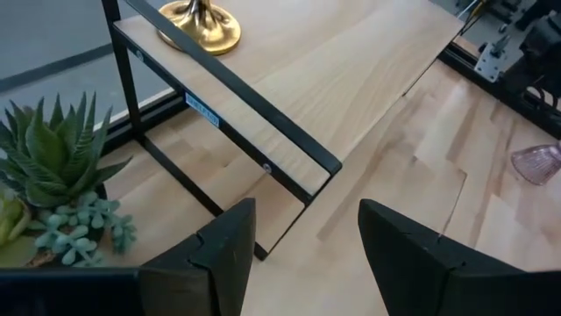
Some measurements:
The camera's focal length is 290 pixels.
Is the small green plant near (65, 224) to the right of the parallel jaws? Return JSON. -> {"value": false}
Answer down or up: on screen, which way is the brass candle stick holder near (203, 20) from the small green plant? Return JSON. -> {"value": "up"}
which direction does the small green plant need to be dragged to reach the brass candle stick holder near (203, 20), right or left? Return JSON. -> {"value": "right"}
